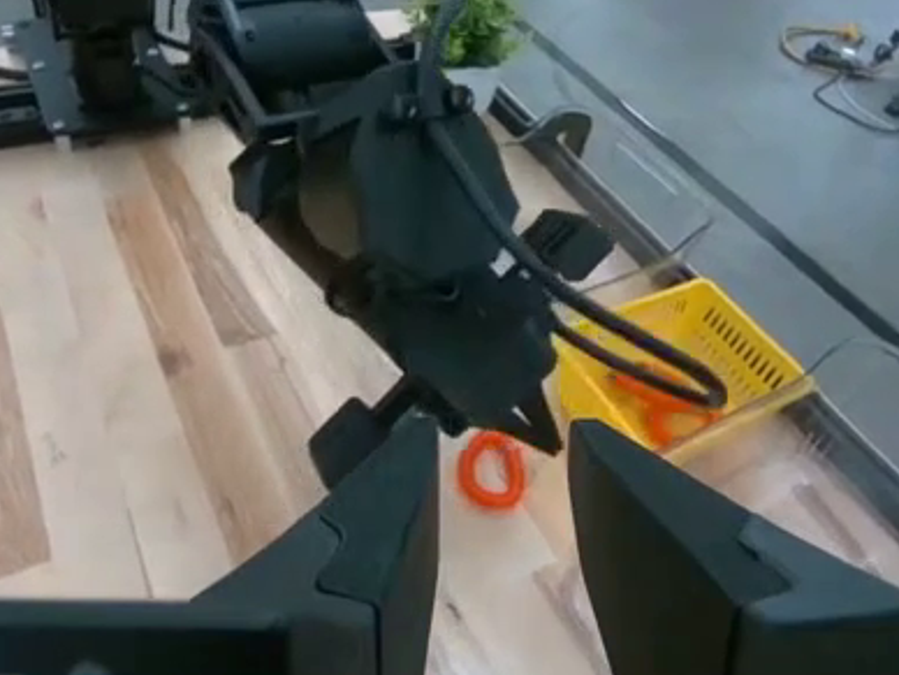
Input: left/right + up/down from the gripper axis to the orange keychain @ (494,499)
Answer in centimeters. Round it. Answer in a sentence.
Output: In the gripper's frame, pointing the fingers straight at the orange keychain @ (494,499) calls for a shift of 3 centimeters right and 22 centimeters down.
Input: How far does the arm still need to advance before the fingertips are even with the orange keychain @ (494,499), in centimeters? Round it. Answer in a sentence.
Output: Moving straight along its axis, the tool tip reaches the level of the orange keychain @ (494,499) after 30 centimeters.
